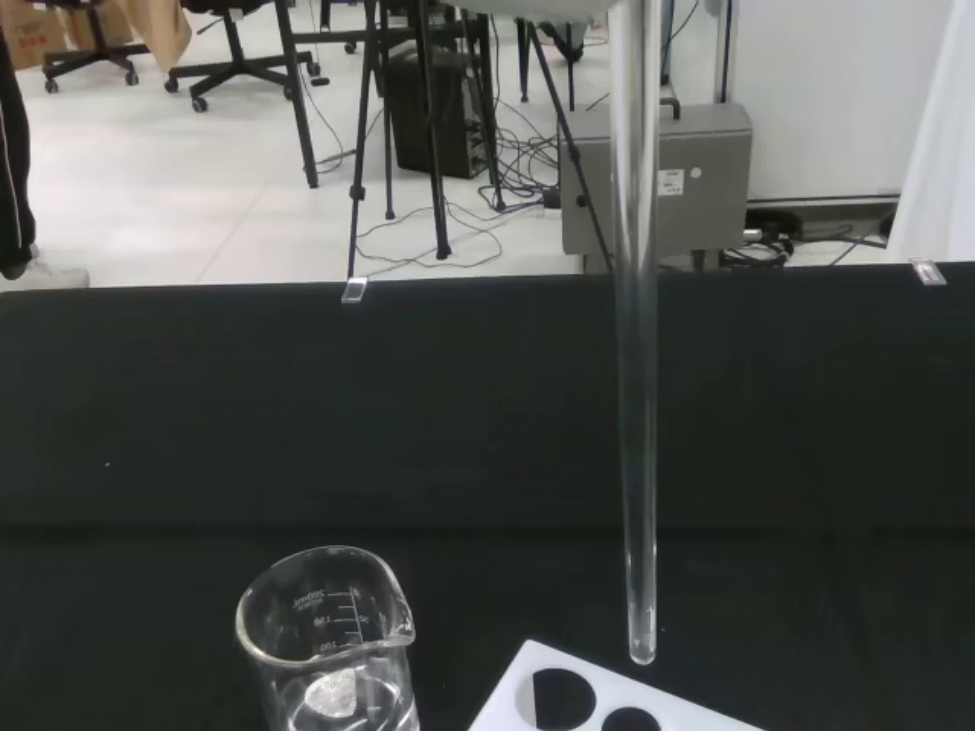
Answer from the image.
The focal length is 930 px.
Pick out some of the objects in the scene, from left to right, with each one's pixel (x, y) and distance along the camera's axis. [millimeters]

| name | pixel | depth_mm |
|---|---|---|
| black office chair | [57, 64] | 4347 |
| glass beaker | [326, 632] | 440 |
| black computer tower | [460, 133] | 2996 |
| gray metal box | [704, 154] | 2185 |

